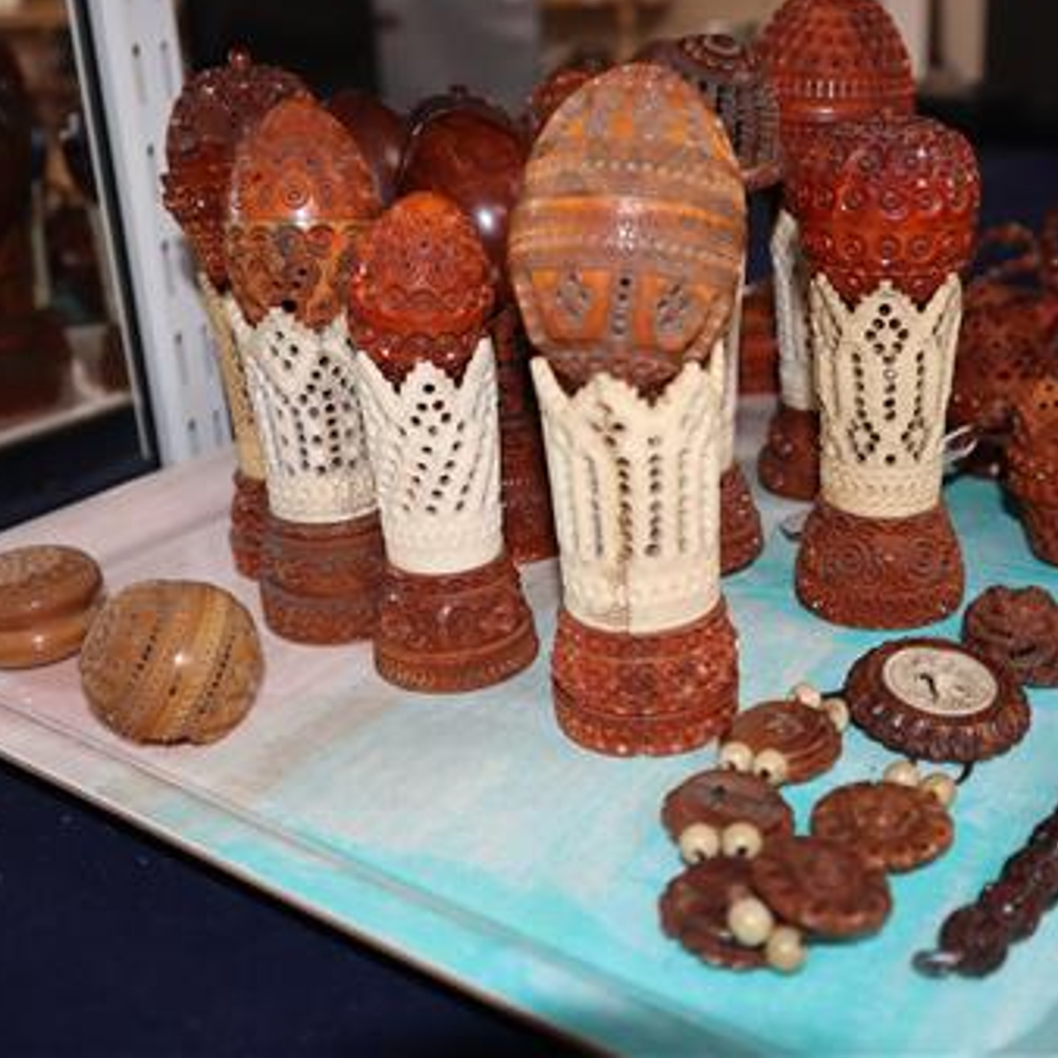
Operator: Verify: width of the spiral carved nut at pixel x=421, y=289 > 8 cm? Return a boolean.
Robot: false
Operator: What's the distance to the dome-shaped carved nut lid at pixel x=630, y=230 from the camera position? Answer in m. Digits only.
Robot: 0.439
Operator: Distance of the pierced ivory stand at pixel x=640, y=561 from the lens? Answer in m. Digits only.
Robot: 0.477
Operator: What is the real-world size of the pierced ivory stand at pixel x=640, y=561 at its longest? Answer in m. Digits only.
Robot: 0.081
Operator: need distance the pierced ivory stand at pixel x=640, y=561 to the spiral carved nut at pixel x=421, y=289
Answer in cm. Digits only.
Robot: 7.7
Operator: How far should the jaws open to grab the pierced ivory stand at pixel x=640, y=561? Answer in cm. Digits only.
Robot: 3.5
